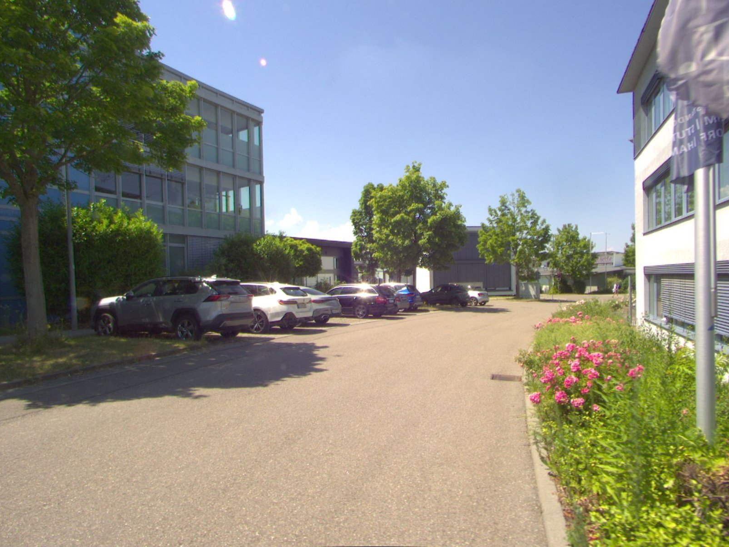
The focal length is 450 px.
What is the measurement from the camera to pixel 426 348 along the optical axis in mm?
11377

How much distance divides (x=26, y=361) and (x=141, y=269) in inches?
341

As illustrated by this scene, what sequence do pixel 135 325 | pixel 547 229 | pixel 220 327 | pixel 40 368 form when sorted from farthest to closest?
pixel 547 229
pixel 135 325
pixel 220 327
pixel 40 368

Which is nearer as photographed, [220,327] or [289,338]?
[220,327]

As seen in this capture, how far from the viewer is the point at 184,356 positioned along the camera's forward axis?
31.1 feet

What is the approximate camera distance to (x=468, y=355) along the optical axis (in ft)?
34.0

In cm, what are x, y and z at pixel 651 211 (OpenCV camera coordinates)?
(1127, -232, 1741)

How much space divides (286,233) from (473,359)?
654 inches

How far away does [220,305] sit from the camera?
11106 millimetres

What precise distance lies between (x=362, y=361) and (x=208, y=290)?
4482 mm

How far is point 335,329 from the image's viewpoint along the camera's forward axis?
50.7 ft

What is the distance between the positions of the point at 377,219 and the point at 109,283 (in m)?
16.9

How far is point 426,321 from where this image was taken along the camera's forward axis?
20.1 metres

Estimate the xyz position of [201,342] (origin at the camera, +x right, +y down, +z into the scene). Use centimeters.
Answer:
(-379, 155, 1047)

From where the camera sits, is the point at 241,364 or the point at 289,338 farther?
the point at 289,338

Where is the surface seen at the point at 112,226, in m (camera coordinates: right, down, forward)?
(-8.58, -1.54, 15.45)

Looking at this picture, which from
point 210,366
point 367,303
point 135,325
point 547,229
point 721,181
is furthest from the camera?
point 547,229

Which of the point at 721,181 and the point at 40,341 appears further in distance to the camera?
the point at 40,341

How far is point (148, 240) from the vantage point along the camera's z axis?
53.1 feet

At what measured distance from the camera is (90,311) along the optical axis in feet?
48.5

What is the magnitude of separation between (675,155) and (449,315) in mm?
21186

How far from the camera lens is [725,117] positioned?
2486 mm

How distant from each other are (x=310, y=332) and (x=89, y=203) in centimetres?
1180
